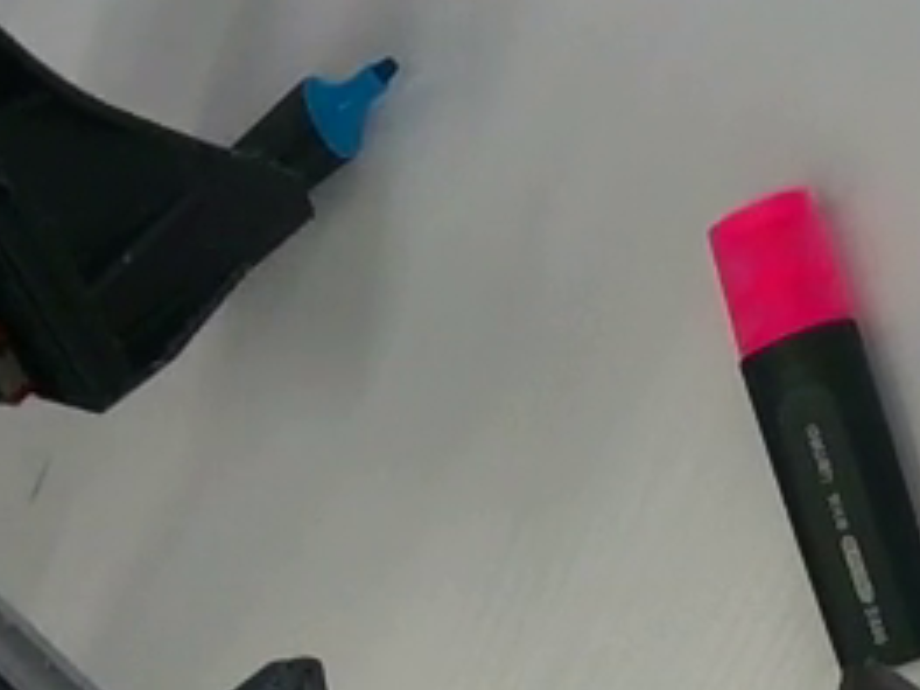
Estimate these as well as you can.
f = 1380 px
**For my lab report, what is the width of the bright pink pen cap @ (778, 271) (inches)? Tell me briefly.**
The span of the bright pink pen cap @ (778, 271) from edge to edge is 1.0 inches.

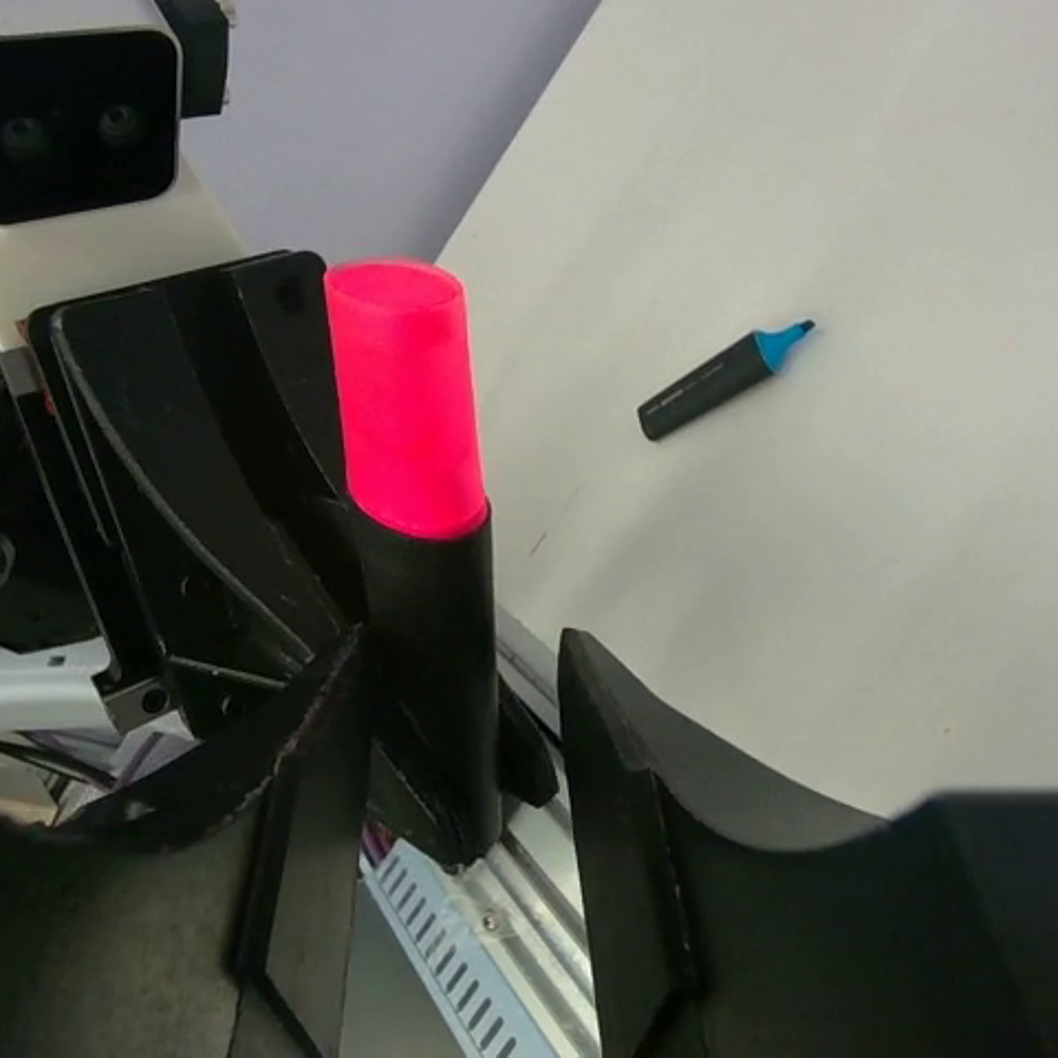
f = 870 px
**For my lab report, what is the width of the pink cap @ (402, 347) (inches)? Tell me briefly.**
The span of the pink cap @ (402, 347) from edge to edge is 0.7 inches.

